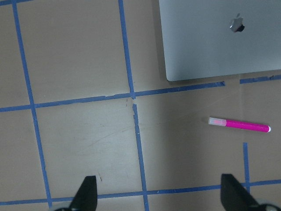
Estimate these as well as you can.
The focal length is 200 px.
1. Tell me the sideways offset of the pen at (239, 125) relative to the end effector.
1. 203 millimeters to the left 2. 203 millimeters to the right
2.
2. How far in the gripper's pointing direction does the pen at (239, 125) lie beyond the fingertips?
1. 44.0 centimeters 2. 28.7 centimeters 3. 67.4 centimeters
2.
